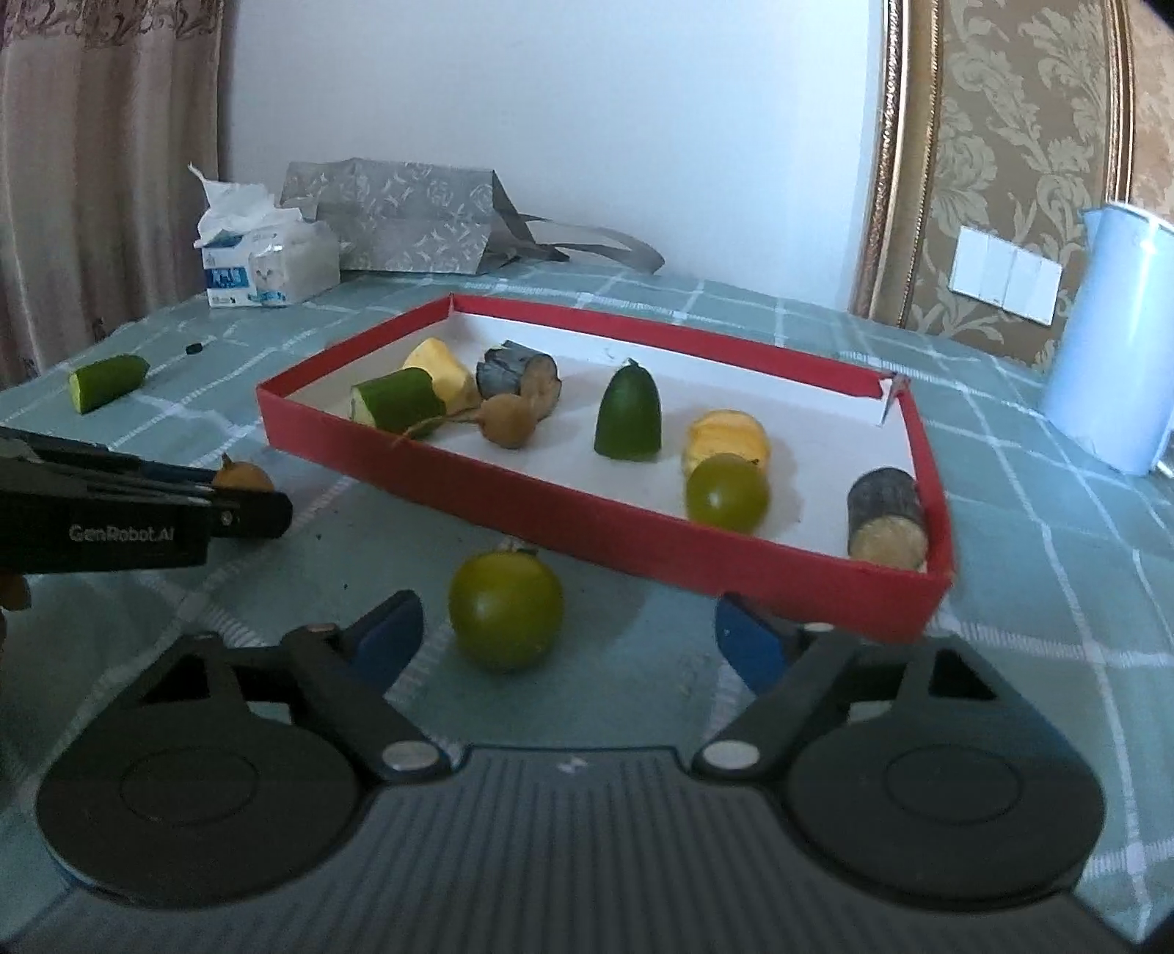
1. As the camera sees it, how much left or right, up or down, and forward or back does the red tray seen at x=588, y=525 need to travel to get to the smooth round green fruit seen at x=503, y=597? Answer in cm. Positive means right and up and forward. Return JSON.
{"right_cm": -2.5, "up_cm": -1.6, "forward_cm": -4.3}
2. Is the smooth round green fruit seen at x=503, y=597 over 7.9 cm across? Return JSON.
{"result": false}
